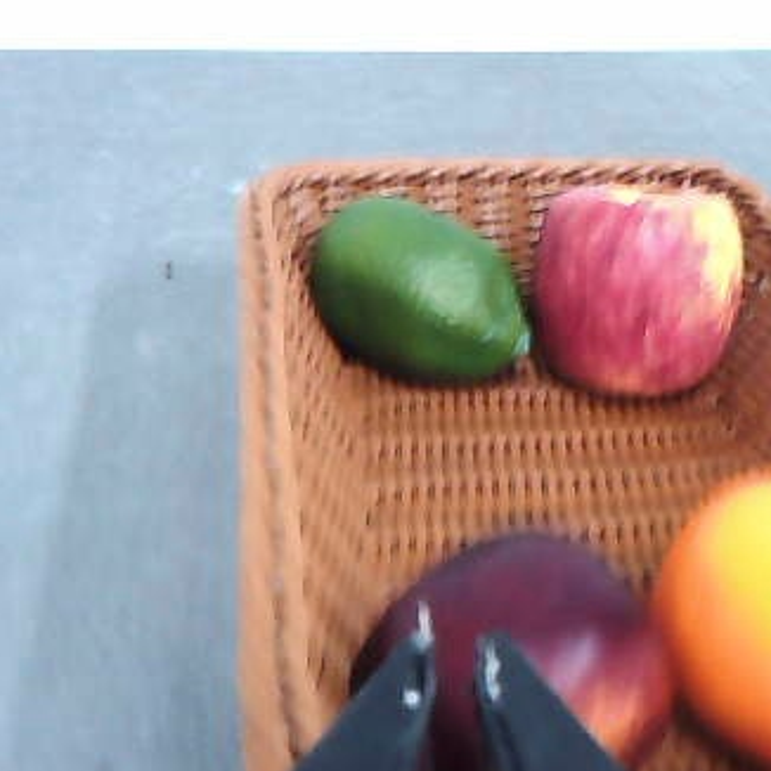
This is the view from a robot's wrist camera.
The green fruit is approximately 5.5 cm in width.
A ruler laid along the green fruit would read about 7.9 cm.
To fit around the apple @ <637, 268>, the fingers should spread 6.8 cm.
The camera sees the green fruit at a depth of 35.1 cm.
